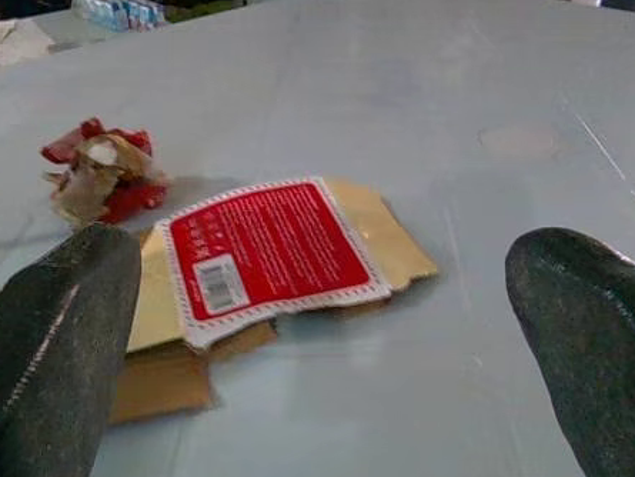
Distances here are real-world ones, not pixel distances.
How far is point (x=483, y=47) away from point (x=554, y=304)?
Answer:
0.473m
what depth is point (x=483, y=47) at
Answer:
0.516m
how far point (x=258, y=363) from point (x=487, y=216)
Answer:
0.154m
How far away does point (x=167, y=313) sit from the point where this was shot?
Answer:
0.227m
Which is the more faraway one, point (x=487, y=216) or point (x=190, y=362)?
Answer:
point (x=487, y=216)
Depth order question: does point (x=258, y=363) come after point (x=473, y=166) going away from the camera? (Y/N)
Answer:
N
